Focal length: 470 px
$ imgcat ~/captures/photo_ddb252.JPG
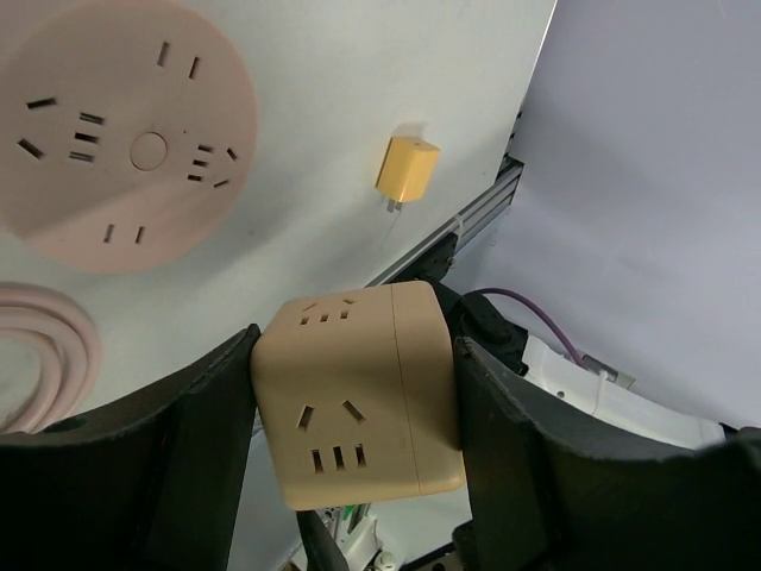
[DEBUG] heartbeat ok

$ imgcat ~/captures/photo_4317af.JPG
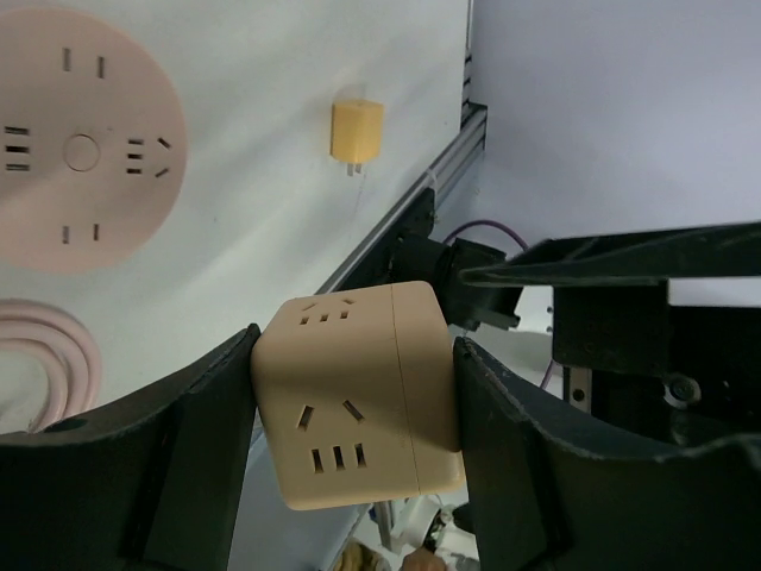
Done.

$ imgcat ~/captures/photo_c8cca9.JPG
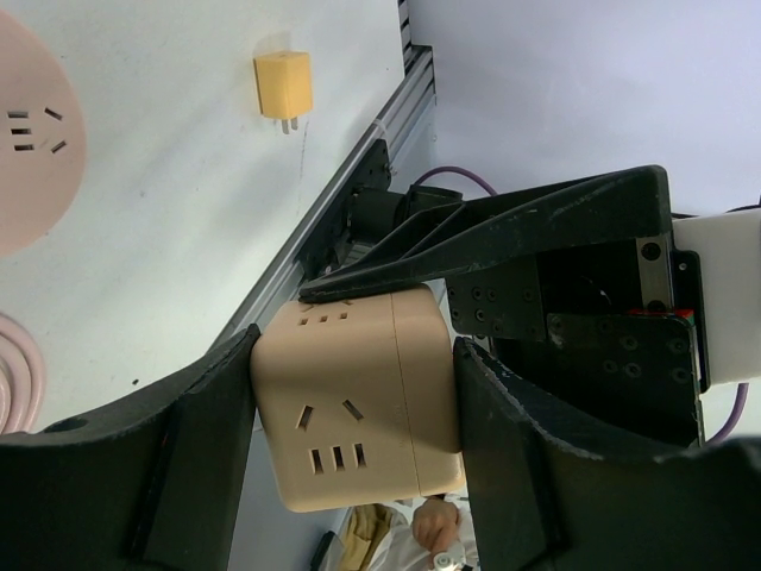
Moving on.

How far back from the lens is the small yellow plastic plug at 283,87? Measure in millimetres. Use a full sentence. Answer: As far as I can tell, the small yellow plastic plug at 283,87 is 342 mm from the camera.
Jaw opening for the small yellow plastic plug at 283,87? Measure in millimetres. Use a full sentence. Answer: The physical width of the small yellow plastic plug at 283,87 comes out to 42 mm.
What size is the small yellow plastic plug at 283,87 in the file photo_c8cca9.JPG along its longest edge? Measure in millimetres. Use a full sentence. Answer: Based on the photo, the length of the small yellow plastic plug at 283,87 in the file photo_c8cca9.JPG is estimated at 61 mm.
